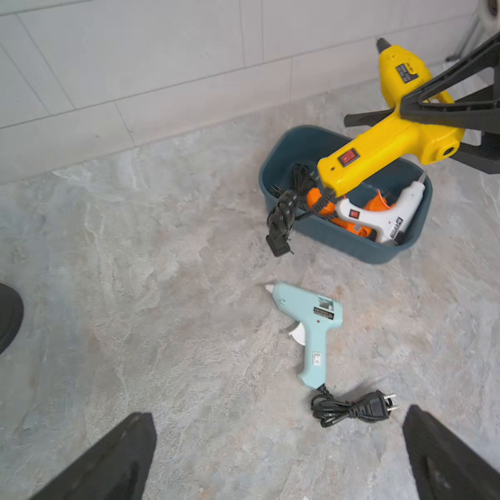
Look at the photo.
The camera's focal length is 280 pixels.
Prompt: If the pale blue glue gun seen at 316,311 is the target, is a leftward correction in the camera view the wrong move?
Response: yes

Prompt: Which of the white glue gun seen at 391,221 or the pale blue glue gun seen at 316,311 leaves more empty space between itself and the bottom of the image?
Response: the white glue gun

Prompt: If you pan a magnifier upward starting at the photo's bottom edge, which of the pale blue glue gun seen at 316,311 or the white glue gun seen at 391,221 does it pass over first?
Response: the pale blue glue gun

